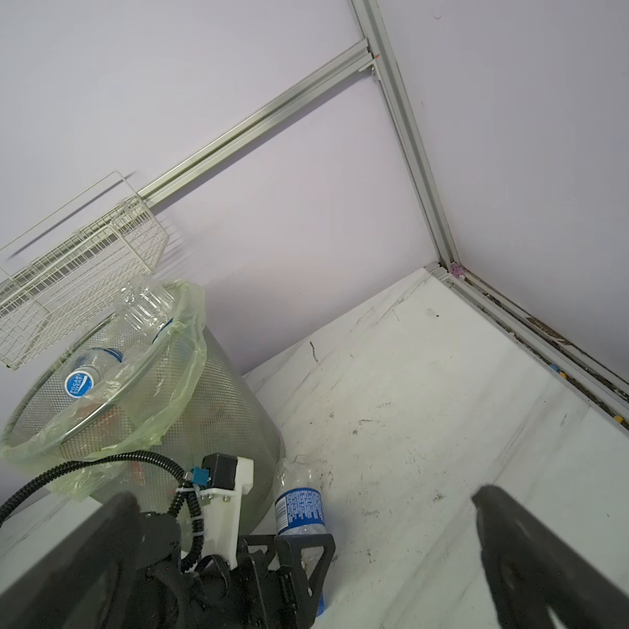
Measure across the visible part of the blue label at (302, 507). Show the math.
Physical size ≈ 5.7 cm
Edge pixels: (275, 513), (321, 504)
Size in pixels = √((321 - 275)² + (513 - 504)²) = 47 px
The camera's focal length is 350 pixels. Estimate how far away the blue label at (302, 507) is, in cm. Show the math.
Depth = focal length · physical size / size in pixels = 350 · 5.7 / 47 = 42.4 cm
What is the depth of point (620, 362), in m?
0.43
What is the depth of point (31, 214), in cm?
58.5
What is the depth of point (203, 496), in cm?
32.8
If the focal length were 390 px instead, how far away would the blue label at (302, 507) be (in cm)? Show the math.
Depth = focal length · physical size / size in pixels = 390 · 5.7 / 47 = 47.3 cm
